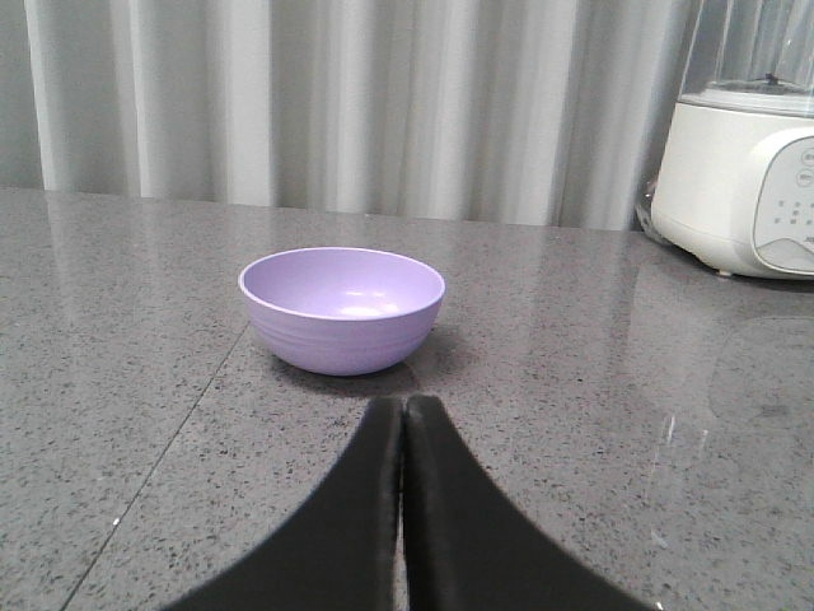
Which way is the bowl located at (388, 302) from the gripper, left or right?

left

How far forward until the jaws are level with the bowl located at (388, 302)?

32.9 cm

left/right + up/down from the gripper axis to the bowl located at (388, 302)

left: 1.0 cm, down: 10.8 cm

